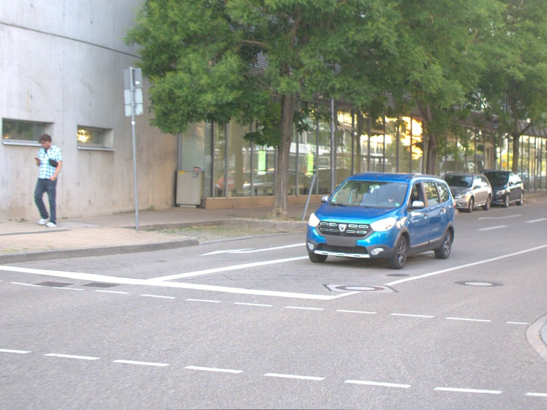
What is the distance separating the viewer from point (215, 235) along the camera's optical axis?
27.5m

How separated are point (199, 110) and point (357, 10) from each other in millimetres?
4269

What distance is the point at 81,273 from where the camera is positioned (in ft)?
60.3

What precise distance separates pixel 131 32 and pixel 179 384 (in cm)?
2181

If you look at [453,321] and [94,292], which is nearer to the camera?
[453,321]

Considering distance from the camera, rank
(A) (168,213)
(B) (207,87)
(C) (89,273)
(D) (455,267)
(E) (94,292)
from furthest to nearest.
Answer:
1. (A) (168,213)
2. (B) (207,87)
3. (D) (455,267)
4. (C) (89,273)
5. (E) (94,292)

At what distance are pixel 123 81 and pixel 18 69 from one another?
500cm

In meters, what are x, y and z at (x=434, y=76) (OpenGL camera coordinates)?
(4.11, 3.26, -29.96)

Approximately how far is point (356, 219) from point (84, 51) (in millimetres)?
9756

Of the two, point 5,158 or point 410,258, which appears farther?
point 5,158

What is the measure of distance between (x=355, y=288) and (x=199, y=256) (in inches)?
221

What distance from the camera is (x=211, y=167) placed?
36.2 metres

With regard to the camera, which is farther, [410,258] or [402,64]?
[402,64]

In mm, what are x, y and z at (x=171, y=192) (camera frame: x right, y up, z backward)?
(-2938, 354, -33795)

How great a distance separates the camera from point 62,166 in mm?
24607

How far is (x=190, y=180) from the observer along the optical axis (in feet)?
117

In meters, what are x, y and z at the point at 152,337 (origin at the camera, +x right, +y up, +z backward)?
(-1.26, -1.36, -12.16)

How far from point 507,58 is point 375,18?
12833 millimetres

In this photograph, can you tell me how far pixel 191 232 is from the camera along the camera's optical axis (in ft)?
92.1

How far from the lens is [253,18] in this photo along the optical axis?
86.0 ft

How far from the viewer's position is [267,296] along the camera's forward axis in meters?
16.5

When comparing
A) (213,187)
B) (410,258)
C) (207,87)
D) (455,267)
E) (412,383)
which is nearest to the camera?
(412,383)

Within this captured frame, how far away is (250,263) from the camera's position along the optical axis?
21.5m
